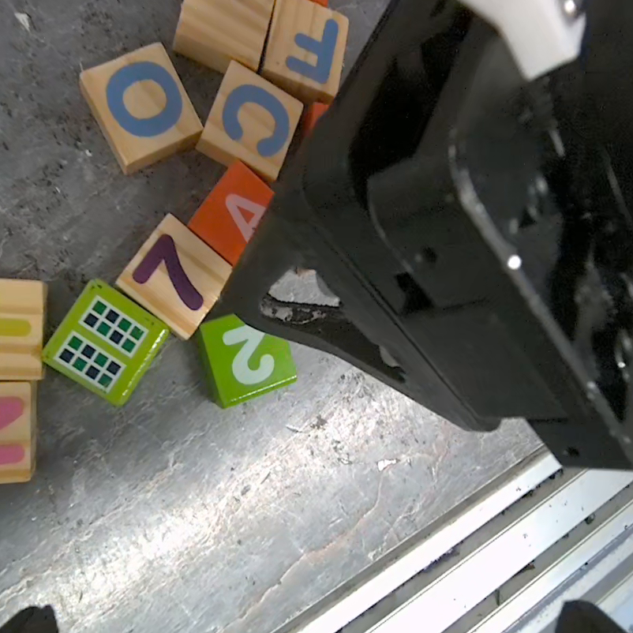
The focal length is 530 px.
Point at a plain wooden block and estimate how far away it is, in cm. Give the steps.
Location: (226, 3)
Edge pixels: (182, 3), (268, 26)
Apparent size = √((268 − 182)² + (26 − 3)²) = 89 px
Actual size ≈ 3.0 cm
Depth = focal length × actual size / apparent size = 530 × 3.0 / 89 = 17.9 cm
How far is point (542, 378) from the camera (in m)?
0.078
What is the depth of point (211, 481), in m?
0.199
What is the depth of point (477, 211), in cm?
6.0
